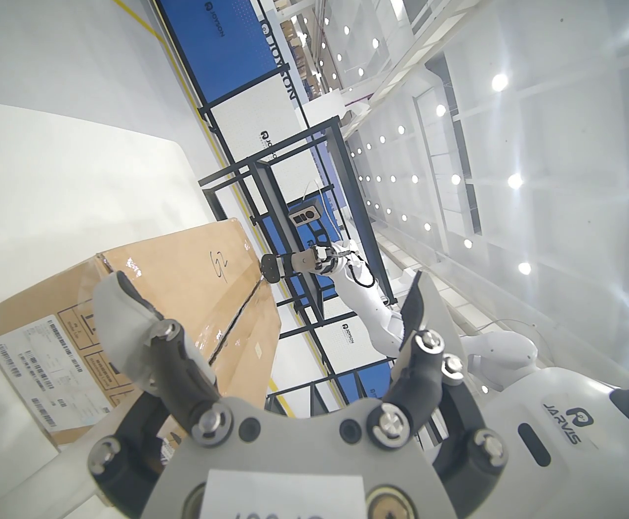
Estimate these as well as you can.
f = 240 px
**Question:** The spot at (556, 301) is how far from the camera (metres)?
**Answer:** I'd say 4.063 m.

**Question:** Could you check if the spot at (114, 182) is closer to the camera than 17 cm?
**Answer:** no

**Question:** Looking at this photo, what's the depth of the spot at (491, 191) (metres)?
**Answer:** Its depth is about 4.345 m.

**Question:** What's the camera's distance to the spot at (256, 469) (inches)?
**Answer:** About 1.9 in from the camera.

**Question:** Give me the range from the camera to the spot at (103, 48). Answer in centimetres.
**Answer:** Maybe 134.6 cm.

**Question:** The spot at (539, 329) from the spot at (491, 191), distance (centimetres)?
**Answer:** I get 273.2 cm.

